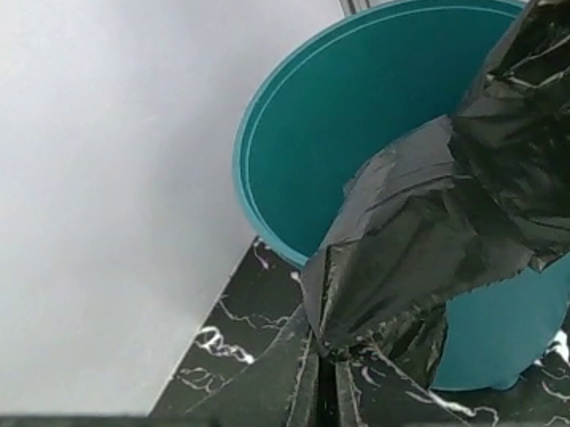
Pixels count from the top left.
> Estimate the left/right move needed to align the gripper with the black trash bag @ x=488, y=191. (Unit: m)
right by 0.037 metres
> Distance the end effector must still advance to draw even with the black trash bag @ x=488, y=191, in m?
0.017 metres
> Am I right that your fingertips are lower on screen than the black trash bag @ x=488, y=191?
yes
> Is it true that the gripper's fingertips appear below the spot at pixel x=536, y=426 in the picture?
no
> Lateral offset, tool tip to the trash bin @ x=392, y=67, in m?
right by 0.048 metres
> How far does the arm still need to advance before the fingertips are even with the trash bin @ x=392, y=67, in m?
0.354 metres
